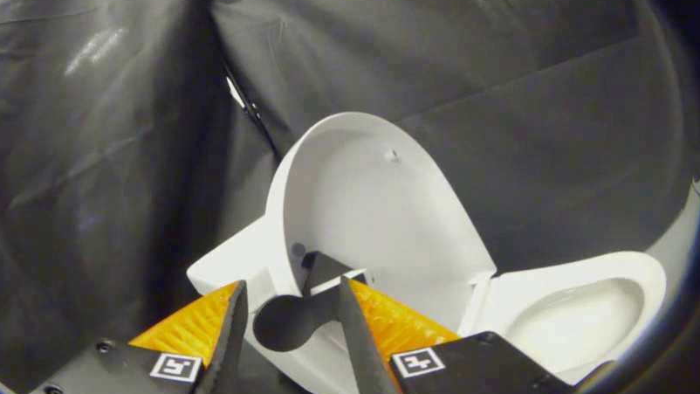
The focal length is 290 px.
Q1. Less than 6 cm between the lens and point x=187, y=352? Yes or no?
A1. no

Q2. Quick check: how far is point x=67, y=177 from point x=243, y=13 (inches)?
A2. They're about 23.9 in apart.

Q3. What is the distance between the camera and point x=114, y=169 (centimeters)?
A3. That's 35.7 cm.

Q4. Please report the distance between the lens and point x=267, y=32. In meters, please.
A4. Somewhere near 0.569 m.

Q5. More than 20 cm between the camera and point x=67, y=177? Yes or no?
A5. yes

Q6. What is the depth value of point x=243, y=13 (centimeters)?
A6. That's 54.8 cm.

